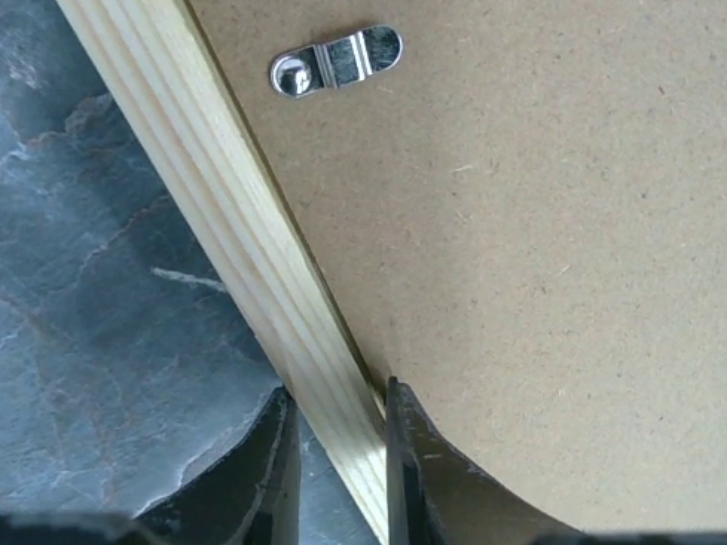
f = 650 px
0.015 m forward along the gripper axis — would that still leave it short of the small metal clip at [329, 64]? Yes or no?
yes
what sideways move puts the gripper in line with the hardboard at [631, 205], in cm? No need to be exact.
right: 7
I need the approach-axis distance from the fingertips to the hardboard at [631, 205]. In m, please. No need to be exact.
0.03
